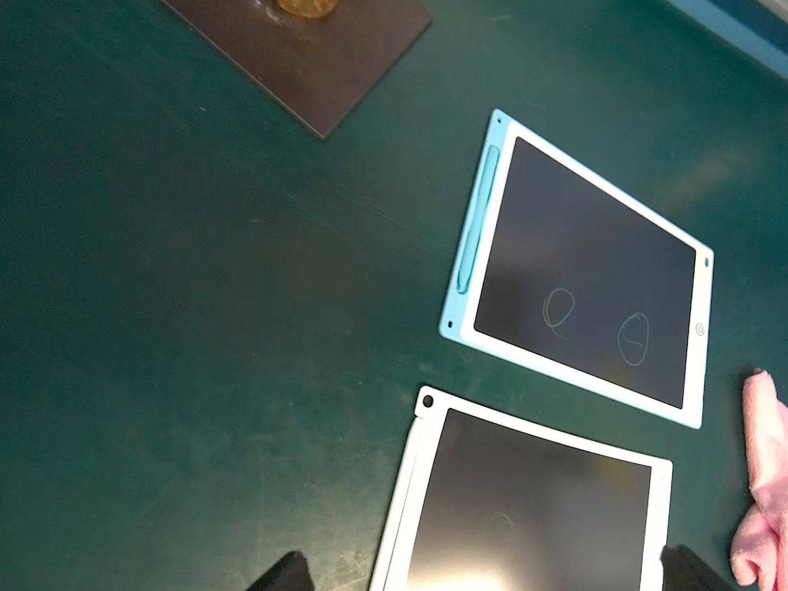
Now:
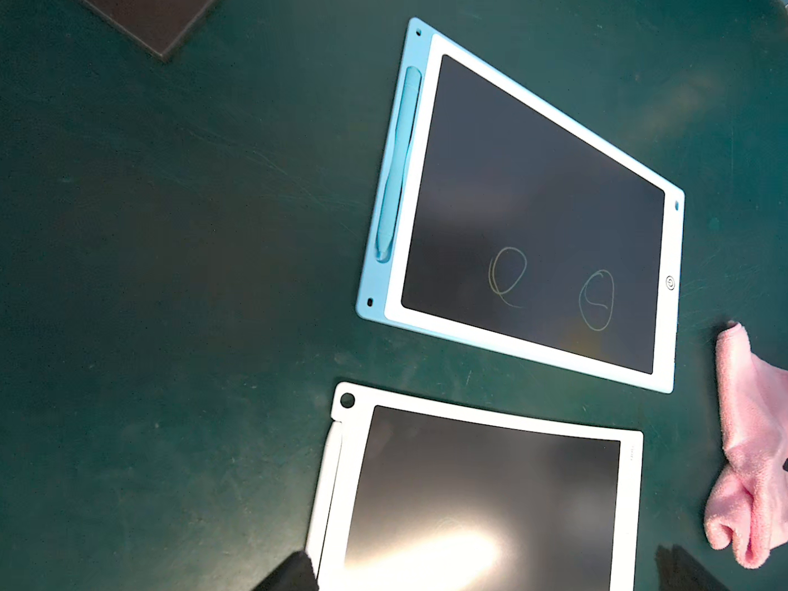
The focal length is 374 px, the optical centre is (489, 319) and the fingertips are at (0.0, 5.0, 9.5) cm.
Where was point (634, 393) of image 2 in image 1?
[665, 425]
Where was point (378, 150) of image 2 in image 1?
[463, 207]
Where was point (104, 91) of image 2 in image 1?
[284, 160]
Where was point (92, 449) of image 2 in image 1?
[247, 416]
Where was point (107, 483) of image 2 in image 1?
[254, 444]
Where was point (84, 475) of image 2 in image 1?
[240, 436]
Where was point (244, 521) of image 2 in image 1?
[343, 489]
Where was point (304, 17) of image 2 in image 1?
[418, 109]
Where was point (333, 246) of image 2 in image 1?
[424, 278]
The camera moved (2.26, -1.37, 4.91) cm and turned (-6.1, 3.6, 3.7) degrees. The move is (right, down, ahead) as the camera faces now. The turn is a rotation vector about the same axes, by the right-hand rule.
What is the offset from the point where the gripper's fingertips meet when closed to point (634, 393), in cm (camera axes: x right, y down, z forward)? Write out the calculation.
Same point in image 1: (665, 425)
Lens distortion: small, but non-square pixels can throw off triangulation
Estimated depth ~ 31.3 cm
Right of the camera ~ 12.2 cm
Down from the camera ~ 5.8 cm
From the fingertips = (right, down, depth) - fingertips = (12.2, 5.8, 31.3) - (0.0, 5.0, 9.5) = (12.2, 0.8, 21.8) cm
Between the fingers? no
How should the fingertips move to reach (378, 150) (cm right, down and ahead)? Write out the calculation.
Same point in image 1: (463, 207)
Lens distortion: small
Without the rotation = (463, 207) rotated by (6.1, -3.6, -3.7) degrees = (429, 164)
Parallax in x = 429 - 378 = 51 px
Pixels from centre = 429 - 489 = -60 px
Depth = (focal length * move right - pixels from centre * move ahead) / parallax = (374 * 2.26 - (-60) * 4.91) / 51 = (845.24 - (-294.6)) / 51 = 1139.84 / 51 = 22.3 cm
Right of the camera ~ -6.6 cm
Down from the camera ~ -9.5 cm
From the fingertips = (right, down, depth) - fingertips = (-6.6, -9.5, 22.3) - (0.0, 5.0, 9.5) = (-6.6, -14.5, 12.8) cm
Between the fingers? no
